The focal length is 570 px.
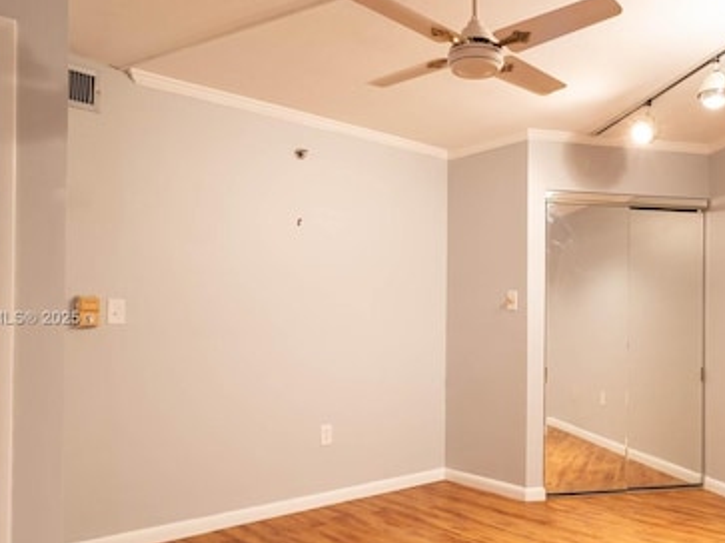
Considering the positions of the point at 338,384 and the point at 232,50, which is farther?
the point at 338,384

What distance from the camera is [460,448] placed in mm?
4349

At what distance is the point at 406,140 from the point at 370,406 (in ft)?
6.62

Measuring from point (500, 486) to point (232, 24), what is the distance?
3.32 meters

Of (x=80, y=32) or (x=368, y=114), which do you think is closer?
(x=80, y=32)

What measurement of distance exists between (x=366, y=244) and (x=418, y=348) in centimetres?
91

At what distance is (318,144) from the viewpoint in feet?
13.5

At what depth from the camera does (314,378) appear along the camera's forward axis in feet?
13.1

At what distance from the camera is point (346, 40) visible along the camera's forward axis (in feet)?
9.58

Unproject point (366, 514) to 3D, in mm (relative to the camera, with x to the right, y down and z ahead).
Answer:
(41, 1612, 3708)

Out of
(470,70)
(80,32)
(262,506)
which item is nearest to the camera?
(470,70)

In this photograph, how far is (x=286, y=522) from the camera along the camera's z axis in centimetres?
364

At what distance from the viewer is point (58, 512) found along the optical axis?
87.6 inches

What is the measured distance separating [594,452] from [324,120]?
3.10 meters

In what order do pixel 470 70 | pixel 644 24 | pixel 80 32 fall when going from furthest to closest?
pixel 80 32 > pixel 644 24 > pixel 470 70

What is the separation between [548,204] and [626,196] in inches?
24.5

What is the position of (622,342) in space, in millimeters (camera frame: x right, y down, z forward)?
(2002, 546, 4093)

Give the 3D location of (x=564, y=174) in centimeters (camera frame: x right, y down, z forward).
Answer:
(149, -71, 407)

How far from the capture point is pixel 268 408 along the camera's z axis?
12.4 ft

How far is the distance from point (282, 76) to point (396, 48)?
2.58 ft

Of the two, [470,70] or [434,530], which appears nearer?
[470,70]

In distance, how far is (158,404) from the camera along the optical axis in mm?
3462

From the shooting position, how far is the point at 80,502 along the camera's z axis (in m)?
3.22
